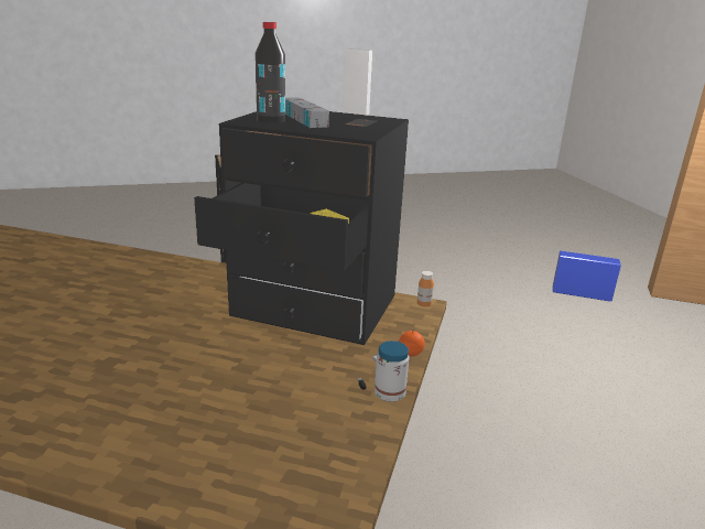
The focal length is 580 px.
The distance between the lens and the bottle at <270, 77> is 1.32 meters.
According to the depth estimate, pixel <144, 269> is 1.77 meters from the camera.
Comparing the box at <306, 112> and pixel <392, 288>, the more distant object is pixel <392, 288>.
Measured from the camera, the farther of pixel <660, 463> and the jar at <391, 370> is pixel <660, 463>.
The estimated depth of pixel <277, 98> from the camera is 1.34 meters.
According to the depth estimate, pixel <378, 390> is 1.23 meters from the camera.
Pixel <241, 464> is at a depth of 1.05 meters.
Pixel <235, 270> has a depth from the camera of 1.46 meters.
